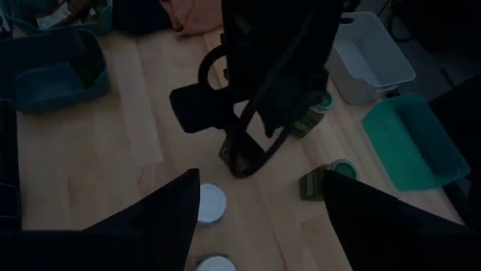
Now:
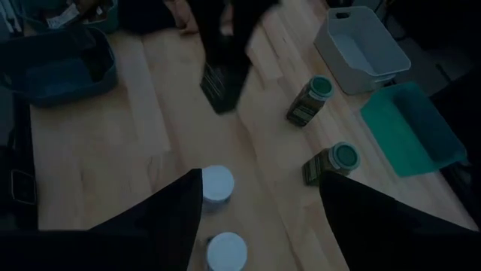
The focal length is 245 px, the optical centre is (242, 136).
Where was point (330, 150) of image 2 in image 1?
[328, 166]
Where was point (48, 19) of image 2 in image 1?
[38, 19]
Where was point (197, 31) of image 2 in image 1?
[194, 35]
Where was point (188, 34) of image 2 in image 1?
[185, 37]
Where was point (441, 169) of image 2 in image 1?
[444, 186]
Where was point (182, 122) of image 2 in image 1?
[176, 131]
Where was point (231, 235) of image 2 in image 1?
[222, 259]
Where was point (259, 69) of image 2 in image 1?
hidden
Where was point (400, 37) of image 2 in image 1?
[404, 39]
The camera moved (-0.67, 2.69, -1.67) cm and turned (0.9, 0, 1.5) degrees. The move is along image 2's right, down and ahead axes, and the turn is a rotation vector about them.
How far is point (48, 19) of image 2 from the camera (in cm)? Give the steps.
Same point in image 1: (38, 19)
Lens distortion: small
Corrected for the turn = (38, 19) rotated by (-0.9, 0, -1.5) degrees = (37, 29)
Shift in x = 37 - 48 = -11 px
Pixels from centre = 37 - 242 = -205 px
Depth = (focal length * move right - pixels from centre * move ahead) / shift = (245 * (-0.67) - (-205) * (-1.67)) / (-11) = (-164.15 - 342.35) / (-11) = -506.5 / (-11) = 46.0 cm
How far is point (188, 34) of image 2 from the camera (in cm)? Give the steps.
Same point in image 1: (185, 37)
Lens distortion: small
Corrected for the turn = (185, 37) rotated by (-0.9, 0, -1.5) degrees = (183, 43)
Shift in y = 43 - 34 = 9 px, too small to triangulate
Depth by eye ~ 53.7 cm
